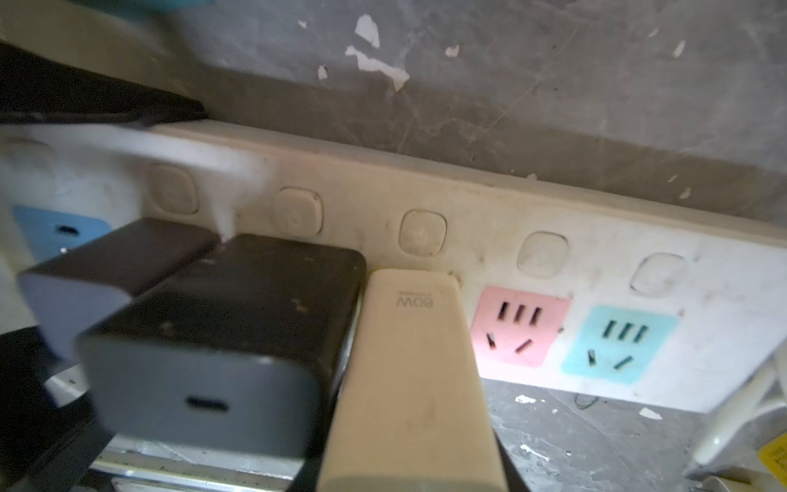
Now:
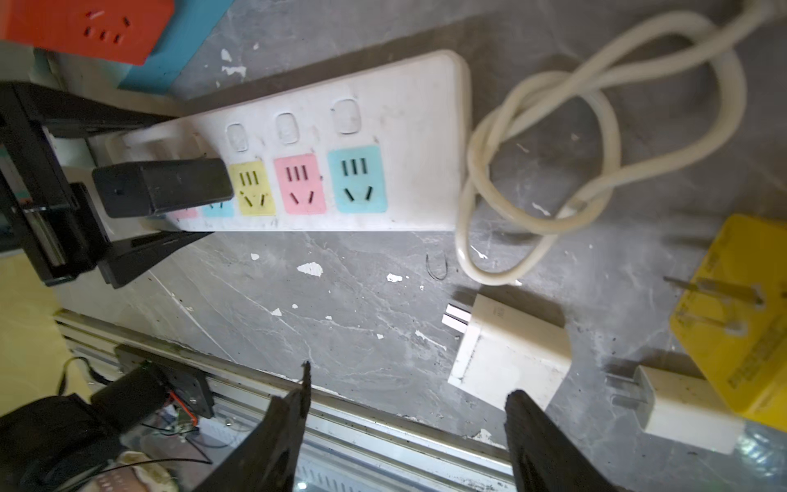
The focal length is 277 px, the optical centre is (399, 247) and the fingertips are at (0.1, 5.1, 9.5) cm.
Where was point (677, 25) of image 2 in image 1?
out of view
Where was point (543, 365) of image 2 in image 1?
out of view
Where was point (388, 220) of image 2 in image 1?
[629, 393]
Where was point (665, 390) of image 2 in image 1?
out of view
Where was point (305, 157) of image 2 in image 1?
[550, 300]
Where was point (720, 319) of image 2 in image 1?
out of view
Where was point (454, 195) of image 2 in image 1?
[732, 388]
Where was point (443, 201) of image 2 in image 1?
[714, 389]
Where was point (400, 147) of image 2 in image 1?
[705, 330]
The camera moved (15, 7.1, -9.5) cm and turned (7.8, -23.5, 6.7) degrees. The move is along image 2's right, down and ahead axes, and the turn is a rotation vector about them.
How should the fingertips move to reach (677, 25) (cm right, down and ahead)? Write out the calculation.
Match in image 1: out of view, so can't triangulate
Estimated depth ≈ 11.0 cm
Right of the camera ≈ 11.1 cm
Down from the camera ≈ -8.3 cm
Offset = (right, down, depth) - fingertips = (11.1, -8.3, 11.0) - (0.1, 5.1, 9.5) = (11.0, -13.4, 1.5) cm
If I closed now, would that point be between the fingertips? no
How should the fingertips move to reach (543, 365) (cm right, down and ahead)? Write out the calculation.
Match in image 1: out of view, so can't triangulate
Estimated depth ≈ 14.9 cm
Right of the camera ≈ 7.7 cm
Down from the camera ≈ 5.9 cm
Offset = (right, down, depth) - fingertips = (7.7, 5.9, 14.9) - (0.1, 5.1, 9.5) = (7.6, 0.8, 5.4) cm
If I closed now, would that point be between the fingertips? no
